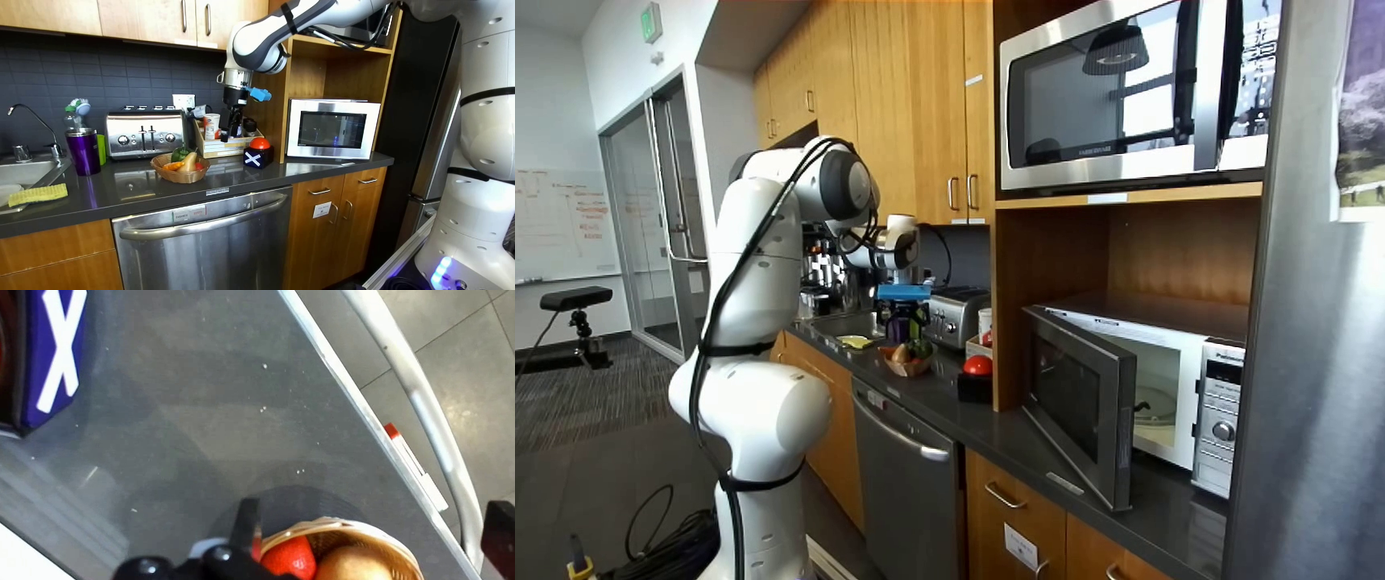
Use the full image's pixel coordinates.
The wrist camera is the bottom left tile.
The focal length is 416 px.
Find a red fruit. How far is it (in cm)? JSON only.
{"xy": [291, 559], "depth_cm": 31.4}
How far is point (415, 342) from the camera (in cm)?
115.2
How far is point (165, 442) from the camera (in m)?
0.310
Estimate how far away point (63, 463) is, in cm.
31.4
